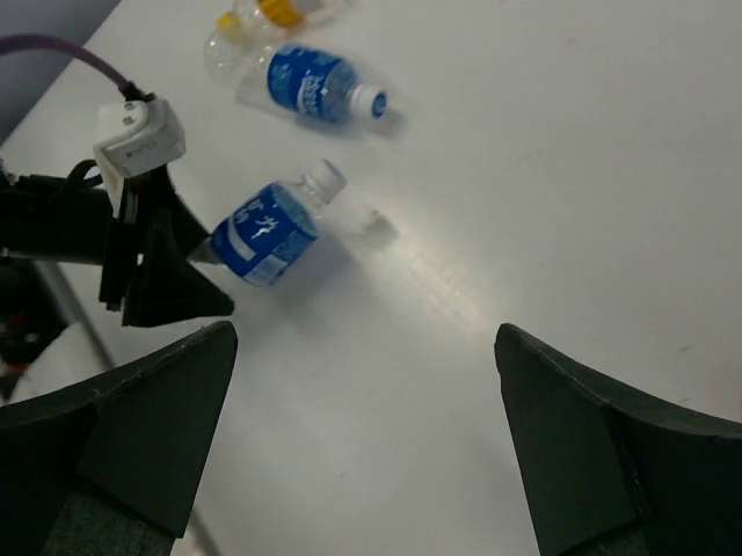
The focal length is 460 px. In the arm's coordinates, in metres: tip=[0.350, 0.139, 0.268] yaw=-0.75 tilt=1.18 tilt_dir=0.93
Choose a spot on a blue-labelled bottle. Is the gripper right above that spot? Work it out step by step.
Blue-labelled bottle: at (261, 240)
Spot straight below the gripper: (456, 381)
Error right in the image ~ -0.138 m
Error up in the image ~ 0.106 m
Image right, in the arm's axes = (cos(yaw), sin(yaw)) = (cos(-0.75), sin(-0.75)) = (0.732, -0.682)
Image up, in the arm's axes = (-sin(yaw), cos(yaw)) = (0.682, 0.732)
Move = error right * image right + error up * image up = -0.138 * (0.732, -0.682) + 0.106 * (0.682, 0.732) = (-0.029, 0.172) m
Target = tip + move = (0.350, 0.139) + (-0.029, 0.172) = (0.321, 0.311) m
Distance to move = sqrt((-0.029)**2 + 0.172**2) = 0.174 m
Lined up (within 0.02 m)? 0.174 >= 0.02, so no
